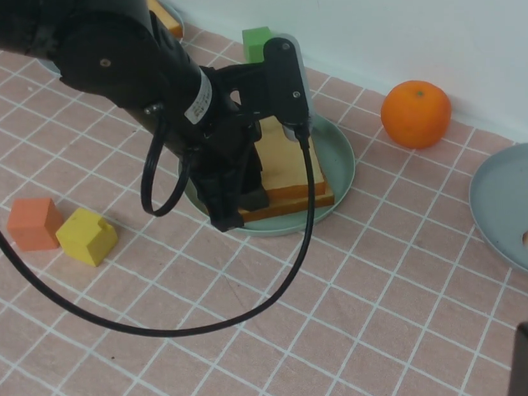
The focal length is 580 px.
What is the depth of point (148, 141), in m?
0.667
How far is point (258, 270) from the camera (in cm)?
55.9
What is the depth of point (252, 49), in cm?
72.9
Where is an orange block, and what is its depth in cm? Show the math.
Pixel: (34, 219)
Opposite edges: (34, 198), (36, 250)
Size in pixels = √((36 − 34)² + (250 − 198)²) = 52 px
Physical size ≈ 5.0 cm
Depth = focal length × physical size ÷ size in pixels = 580 × 5.0 ÷ 52 = 55.8 cm
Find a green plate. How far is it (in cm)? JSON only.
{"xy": [332, 145], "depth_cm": 65.7}
